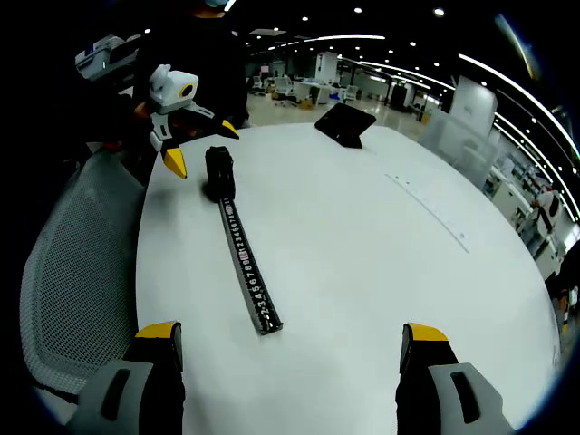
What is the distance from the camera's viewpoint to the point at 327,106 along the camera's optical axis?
3719mm

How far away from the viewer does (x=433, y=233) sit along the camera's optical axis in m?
0.317

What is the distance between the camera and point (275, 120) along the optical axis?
109.01 inches

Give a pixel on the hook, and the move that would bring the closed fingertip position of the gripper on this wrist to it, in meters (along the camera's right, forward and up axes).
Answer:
(269, 323), offset (-0.028, 0.057, -0.037)

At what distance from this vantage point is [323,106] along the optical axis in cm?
372.5

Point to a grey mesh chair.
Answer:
(81, 264)

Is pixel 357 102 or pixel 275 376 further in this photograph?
pixel 357 102

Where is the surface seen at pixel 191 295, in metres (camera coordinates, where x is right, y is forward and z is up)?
(-0.123, 0.203, -0.081)

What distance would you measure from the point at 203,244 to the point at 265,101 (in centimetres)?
480.6

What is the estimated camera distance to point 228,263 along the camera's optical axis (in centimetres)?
24.2

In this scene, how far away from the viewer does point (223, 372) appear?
0.149 m

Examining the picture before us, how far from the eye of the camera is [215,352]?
0.163 meters

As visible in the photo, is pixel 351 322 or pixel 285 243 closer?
pixel 351 322

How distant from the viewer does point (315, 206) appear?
33.2 centimetres

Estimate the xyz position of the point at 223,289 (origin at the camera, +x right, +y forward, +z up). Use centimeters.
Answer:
(-8.4, 21.5, -7.3)

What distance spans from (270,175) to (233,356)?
0.333 metres

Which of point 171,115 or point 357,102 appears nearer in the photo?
point 171,115

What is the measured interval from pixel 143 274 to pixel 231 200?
190mm

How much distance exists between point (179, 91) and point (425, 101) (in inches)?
249.32
